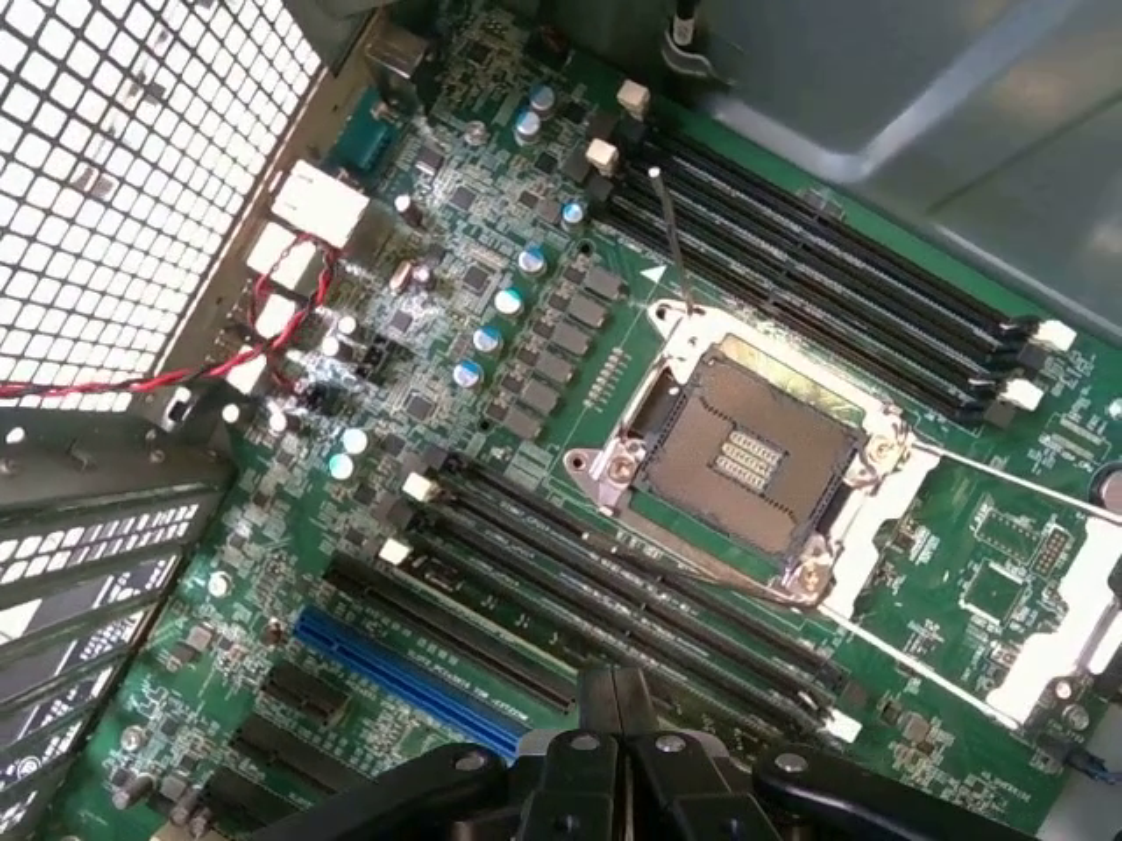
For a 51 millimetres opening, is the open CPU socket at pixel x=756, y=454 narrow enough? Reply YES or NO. NO
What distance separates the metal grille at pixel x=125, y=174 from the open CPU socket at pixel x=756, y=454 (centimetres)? around 18.8 centimetres
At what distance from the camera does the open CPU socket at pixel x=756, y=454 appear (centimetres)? around 22.6 centimetres
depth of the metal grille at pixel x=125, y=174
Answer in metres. around 0.146 metres
